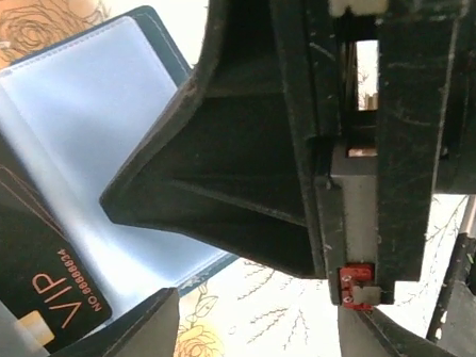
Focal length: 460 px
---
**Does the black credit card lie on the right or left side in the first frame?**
left

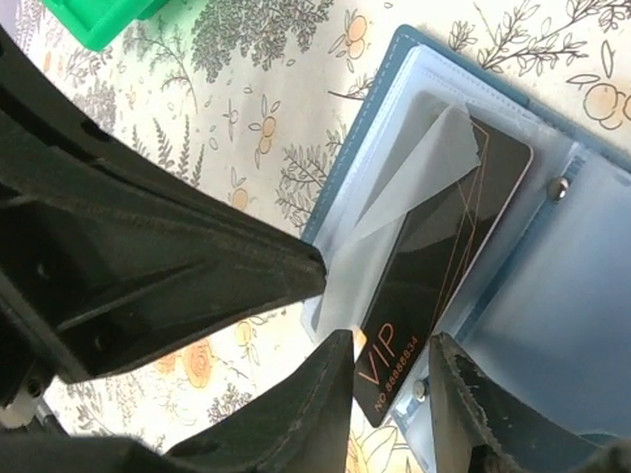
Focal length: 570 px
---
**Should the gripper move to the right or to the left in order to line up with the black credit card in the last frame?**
right

